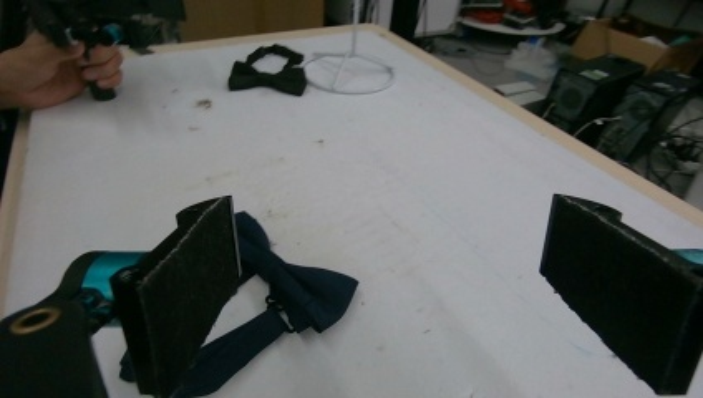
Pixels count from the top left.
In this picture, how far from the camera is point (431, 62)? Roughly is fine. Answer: Approx. 609 millimetres
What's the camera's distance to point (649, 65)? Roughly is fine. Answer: Approx. 1865 millimetres
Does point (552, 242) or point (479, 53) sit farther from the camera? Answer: Point (479, 53)
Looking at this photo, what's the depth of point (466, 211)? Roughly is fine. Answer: Approx. 314 millimetres
